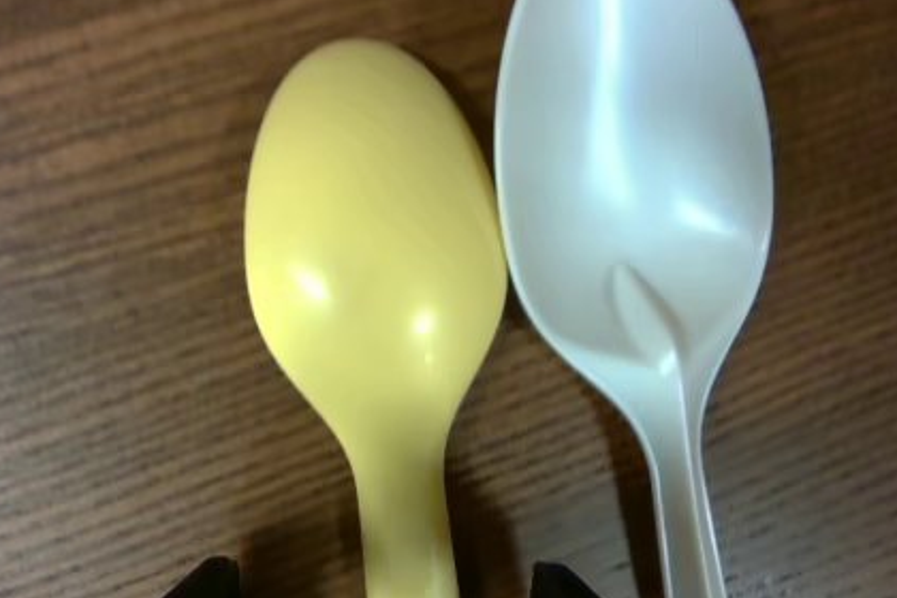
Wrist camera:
- If someone looked at this image through the back of the sheet, on which side of the yellow spoon seen at (374, 255) would they see the white spoon seen at (631, 103), left or right?
[A] left
[B] right
- [A]
- With image rows numbered from the top starting at zero, is the row number of the yellow spoon seen at (374, 255) larger than that of the white spoon seen at (631, 103)?
[A] no
[B] yes
- [B]
- A scanner reads this picture one horizontal line at a time, beginning with the top line. Which of the yellow spoon seen at (374, 255) or the white spoon seen at (631, 103) does it reach first?
[A] the yellow spoon
[B] the white spoon
- [B]
- Hauling the yellow spoon seen at (374, 255) over to the white spoon seen at (631, 103), which side of the yellow spoon seen at (374, 255) is the leading side, right or left?
[A] right
[B] left
- [A]
